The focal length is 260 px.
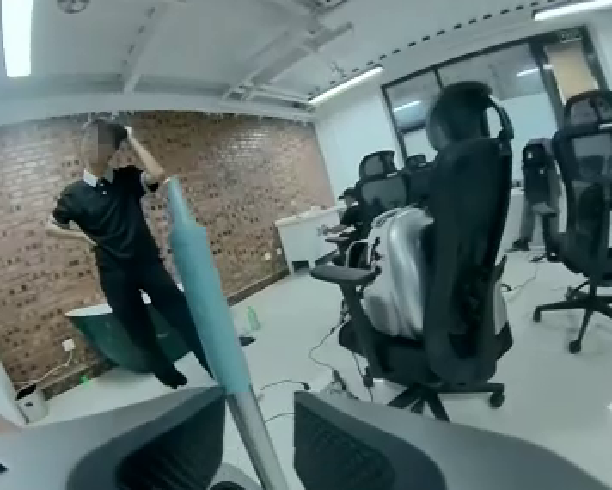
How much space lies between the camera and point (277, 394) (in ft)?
4.22

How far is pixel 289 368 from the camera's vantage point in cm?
151.3

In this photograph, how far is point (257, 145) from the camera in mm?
3539

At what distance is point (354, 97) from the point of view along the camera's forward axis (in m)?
4.27

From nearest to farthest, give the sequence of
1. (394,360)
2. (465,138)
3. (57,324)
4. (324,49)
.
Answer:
(465,138) → (394,360) → (57,324) → (324,49)

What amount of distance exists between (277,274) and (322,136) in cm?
280.2

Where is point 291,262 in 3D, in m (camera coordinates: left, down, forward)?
(0.206, 0.245, 3.709)

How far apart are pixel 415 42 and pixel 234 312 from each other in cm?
453.3

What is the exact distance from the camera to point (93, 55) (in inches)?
60.39

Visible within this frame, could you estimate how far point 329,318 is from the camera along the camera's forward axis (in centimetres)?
208.7

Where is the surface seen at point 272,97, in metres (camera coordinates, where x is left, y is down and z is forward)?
(0.448, -2.273, 3.688)

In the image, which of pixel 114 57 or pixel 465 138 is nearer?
pixel 465 138

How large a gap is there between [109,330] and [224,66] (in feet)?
9.95

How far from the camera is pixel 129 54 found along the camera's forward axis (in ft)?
5.80

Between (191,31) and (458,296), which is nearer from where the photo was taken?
(458,296)

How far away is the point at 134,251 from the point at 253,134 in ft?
9.45

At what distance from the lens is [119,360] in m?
1.64

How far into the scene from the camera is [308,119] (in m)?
4.52

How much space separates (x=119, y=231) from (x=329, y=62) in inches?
134.78

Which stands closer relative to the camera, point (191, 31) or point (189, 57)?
point (191, 31)

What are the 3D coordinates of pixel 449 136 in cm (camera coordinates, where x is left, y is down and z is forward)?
(-33.6, -24.9, 56.0)

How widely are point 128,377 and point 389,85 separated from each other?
5.31m

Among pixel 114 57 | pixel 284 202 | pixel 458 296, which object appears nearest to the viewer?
pixel 458 296
